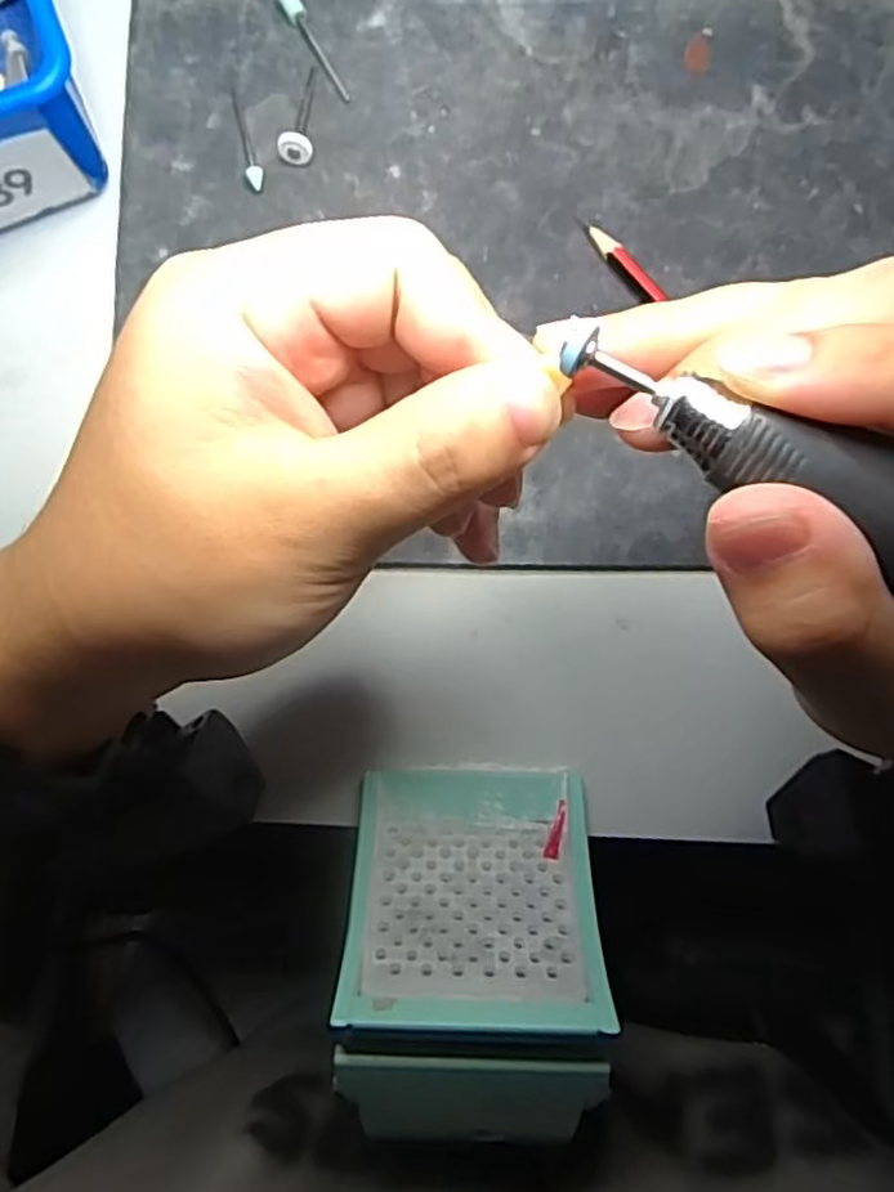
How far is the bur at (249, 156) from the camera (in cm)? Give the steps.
Edge pixels: (236, 91), (253, 193)
True span ≈ 3.9 cm
Apparent span = √((253 − 236)² + (193 − 91)²) = 103 px
Focal length ≈ 810 px
Distance = focal length × true span / apparent span = 810 × 3.9 / 103 = 30.7 cm
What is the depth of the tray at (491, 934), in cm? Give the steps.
Edge pixels: (477, 769), (479, 1142)
True span ≈ 11.2 cm
Apparent span = √((479 − 477)² + (1142 − 769)²) = 373 px
Distance = focal length × true span / apparent span = 810 × 11.2 / 373 = 24.3 cm
